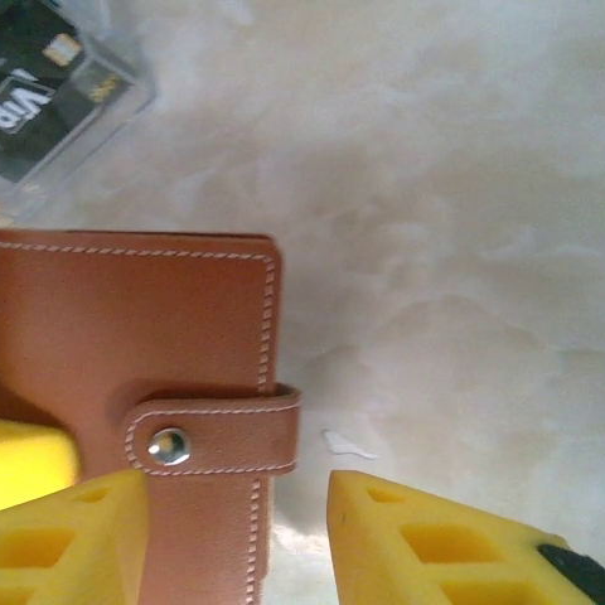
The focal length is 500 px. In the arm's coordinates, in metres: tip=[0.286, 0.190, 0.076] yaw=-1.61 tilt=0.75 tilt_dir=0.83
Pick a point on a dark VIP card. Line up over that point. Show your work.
Dark VIP card: pixel (18, 82)
Where the gripper would land: (366, 426)
Error right in the image ≈ -0.122 m
Error up in the image ≈ 0.122 m
Image right, in the arm's axes = (cos(yaw), sin(yaw)) = (cos(-1.61), sin(-1.61)) = (-0.039, -0.999)
Image up, in the arm's axes = (-sin(yaw), cos(yaw)) = (0.999, -0.039)
Move = error right × image right + error up × image up = -0.122 × (-0.039, -0.999) + 0.122 × (0.999, -0.039) = (0.127, 0.117) m
Goal = tip + move = (0.286, 0.190) + (0.127, 0.117) = (0.413, 0.307) m
Length of the move = √(0.127² + 0.117²) = 0.173 m
Lined up already (within 0.02 m)? 0.173 ≥ 0.02, so no
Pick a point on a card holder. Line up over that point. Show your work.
Card holder: pixel (132, 340)
Where the gripper would land: (366, 426)
Error right in the image ≈ -0.038 m
Error up in the image ≈ 0.028 m
Image right, in the arm's axes = (cos(yaw), sin(yaw)) = (cos(-1.61), sin(-1.61)) = (-0.039, -0.999)
Image up, in the arm's axes = (-sin(yaw), cos(yaw)) = (0.999, -0.039)
Move = error right × image right + error up × image up = -0.038 × (-0.039, -0.999) + 0.028 × (0.999, -0.039) = (0.029, 0.037) m
Goal = tip + move = (0.286, 0.190) + (0.029, 0.037) = (0.315, 0.227) m
Length of the move = √(0.029² + 0.037²) = 0.047 m
Lined up already (within 0.02 m)? 0.047 ≥ 0.02, so no
